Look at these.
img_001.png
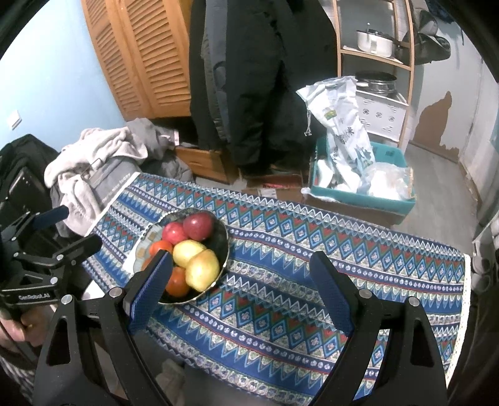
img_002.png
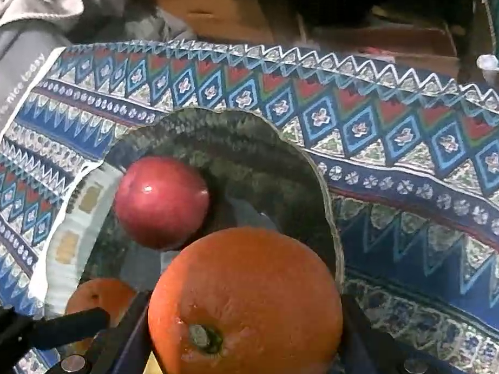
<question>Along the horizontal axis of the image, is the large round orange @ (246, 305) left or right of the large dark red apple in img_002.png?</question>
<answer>right</answer>
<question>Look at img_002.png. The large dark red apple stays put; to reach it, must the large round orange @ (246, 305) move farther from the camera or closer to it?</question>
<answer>farther</answer>
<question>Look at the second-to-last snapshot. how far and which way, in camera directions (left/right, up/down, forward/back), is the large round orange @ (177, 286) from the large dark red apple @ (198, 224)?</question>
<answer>left by 3.4 cm; down by 11.7 cm; back by 6.3 cm</answer>
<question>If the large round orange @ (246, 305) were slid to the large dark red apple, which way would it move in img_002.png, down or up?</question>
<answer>up</answer>
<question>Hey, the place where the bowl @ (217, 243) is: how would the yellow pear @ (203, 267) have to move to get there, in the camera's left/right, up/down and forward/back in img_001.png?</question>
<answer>right by 1.4 cm; up by 2.3 cm; forward by 10.1 cm</answer>
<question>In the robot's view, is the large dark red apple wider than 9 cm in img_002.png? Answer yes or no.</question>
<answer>no</answer>
